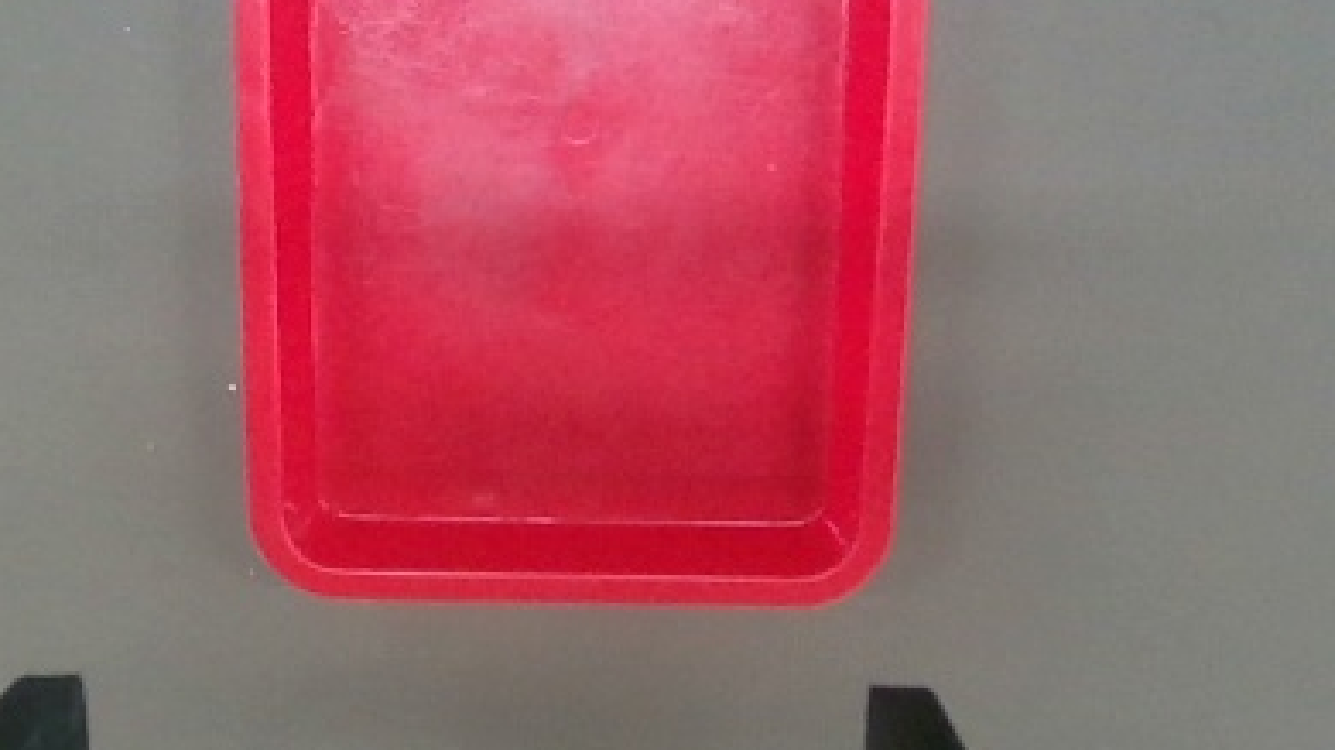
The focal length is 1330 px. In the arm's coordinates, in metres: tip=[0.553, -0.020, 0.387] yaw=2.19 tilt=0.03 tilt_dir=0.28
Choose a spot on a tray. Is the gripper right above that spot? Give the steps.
Tray: at (580, 22)
Where the gripper would land: (552, 237)
Offset right in the image ≈ 0.012 m
Offset up in the image ≈ 0.088 m
Image right, in the arm's axes = (cos(yaw), sin(yaw)) = (cos(2.19), sin(2.19)) = (-0.580, 0.814)
Image up, in the arm's axes = (-sin(yaw), cos(yaw)) = (-0.814, -0.580)
Move = offset right × image right + offset up × image up = 0.012 × (-0.580, 0.814) + 0.088 × (-0.814, -0.580) = (-0.079, -0.041) m
New position = tip + move = (0.553, -0.020) + (-0.079, -0.041) = (0.474, -0.061) m
Length of the move = √((-0.079)² + (-0.041)²) = 0.089 m
Lined up (within 0.02 m)? 0.089 ≥ 0.02, so no
